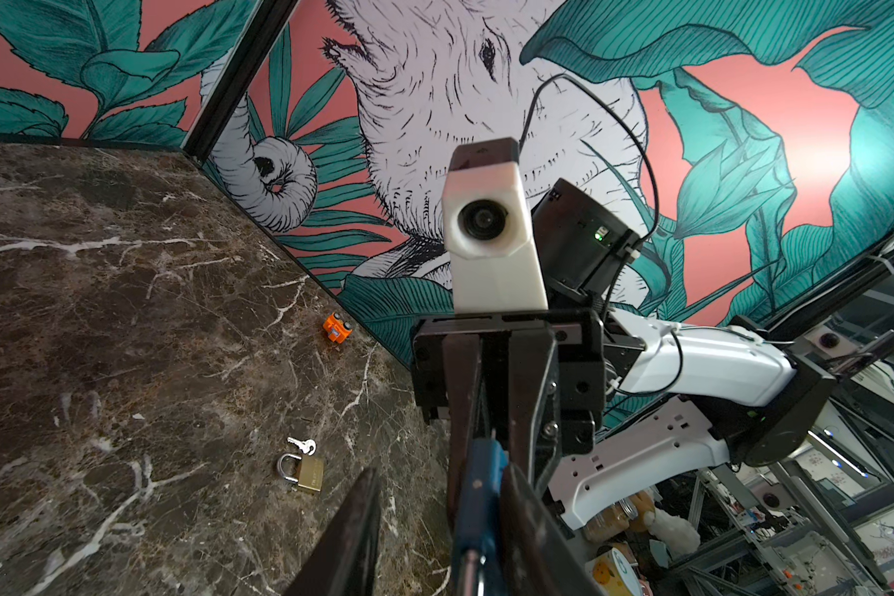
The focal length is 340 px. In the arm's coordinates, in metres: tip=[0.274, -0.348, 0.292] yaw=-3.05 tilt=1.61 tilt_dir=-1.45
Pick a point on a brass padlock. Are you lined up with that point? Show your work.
Brass padlock: pixel (309, 472)
Where the gripper would land if lowered straight down: below the picture
Error right in the picture ≈ 0.050 m
Error up in the picture ≈ 0.199 m
Picture right, in the arm's axes = (cos(yaw), sin(yaw)) = (cos(-3.05), sin(-3.05)) = (-0.996, -0.091)
Picture up, in the arm's axes = (-sin(yaw), cos(yaw)) = (0.091, -0.996)
Move = error right × picture right + error up × picture up = 0.050 × (-0.996, -0.091) + 0.199 × (0.091, -0.996) = (-0.032, -0.203) m
Goal = tip + move = (0.274, -0.348) + (-0.032, -0.203) = (0.242, -0.551) m
Distance to move = √((-0.032)² + (-0.203)²) = 0.206 m
Lined up (within 0.02 m)? 0.206 ≥ 0.02, so no
